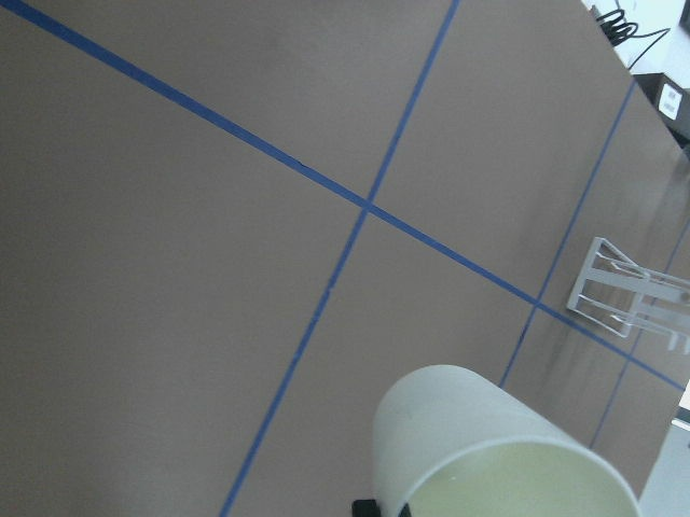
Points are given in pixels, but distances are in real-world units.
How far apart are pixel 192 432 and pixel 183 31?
37.2cm

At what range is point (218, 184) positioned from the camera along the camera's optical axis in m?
0.460

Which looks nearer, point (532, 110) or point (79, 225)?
point (79, 225)

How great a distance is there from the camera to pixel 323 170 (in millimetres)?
521

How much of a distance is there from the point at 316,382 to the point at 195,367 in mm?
149

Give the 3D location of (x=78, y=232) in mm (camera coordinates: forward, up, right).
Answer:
(402, 24, -215)

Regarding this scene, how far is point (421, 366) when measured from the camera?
67.6 cm

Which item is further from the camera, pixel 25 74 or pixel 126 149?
pixel 126 149

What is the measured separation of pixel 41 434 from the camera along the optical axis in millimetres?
419

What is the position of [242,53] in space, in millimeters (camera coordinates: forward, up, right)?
(446, 185, -92)

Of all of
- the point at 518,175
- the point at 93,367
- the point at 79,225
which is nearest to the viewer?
the point at 79,225

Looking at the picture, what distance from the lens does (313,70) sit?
489 millimetres

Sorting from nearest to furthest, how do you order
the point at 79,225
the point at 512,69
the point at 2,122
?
the point at 2,122, the point at 79,225, the point at 512,69

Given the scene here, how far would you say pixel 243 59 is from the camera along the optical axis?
1.470ft

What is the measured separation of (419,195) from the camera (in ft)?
1.989

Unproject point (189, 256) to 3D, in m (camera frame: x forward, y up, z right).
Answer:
(0.459, 0.004, -0.143)

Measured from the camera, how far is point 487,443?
0.146 metres

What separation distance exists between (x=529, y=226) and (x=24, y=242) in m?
0.634

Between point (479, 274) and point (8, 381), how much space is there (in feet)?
1.818

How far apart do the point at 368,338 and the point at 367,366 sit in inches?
1.47

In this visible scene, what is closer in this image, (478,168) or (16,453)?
(16,453)

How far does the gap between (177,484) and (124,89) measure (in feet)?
1.232

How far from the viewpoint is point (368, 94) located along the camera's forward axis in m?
0.532
